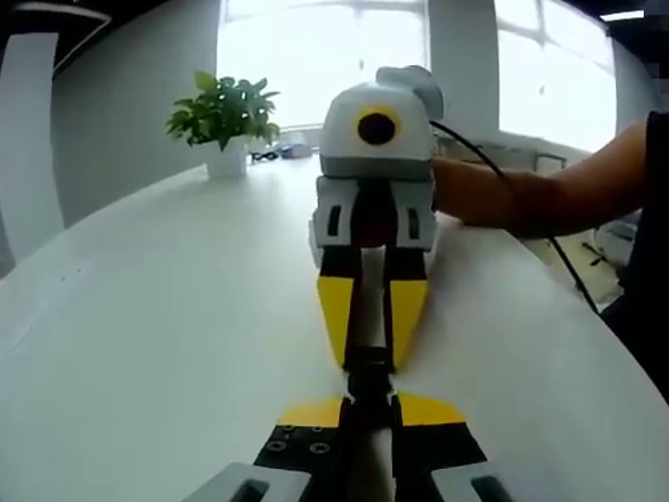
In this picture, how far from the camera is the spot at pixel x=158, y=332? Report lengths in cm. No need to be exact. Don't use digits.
Eighteen centimetres
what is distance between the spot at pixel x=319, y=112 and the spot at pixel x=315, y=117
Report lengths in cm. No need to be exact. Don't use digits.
Five centimetres
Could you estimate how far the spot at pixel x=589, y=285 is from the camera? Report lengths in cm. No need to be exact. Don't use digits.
One hundred four centimetres
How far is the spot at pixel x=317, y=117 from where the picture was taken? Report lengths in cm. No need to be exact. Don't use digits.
Two hundred ten centimetres
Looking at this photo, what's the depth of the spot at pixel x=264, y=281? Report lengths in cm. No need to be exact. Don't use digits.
Twenty-four centimetres
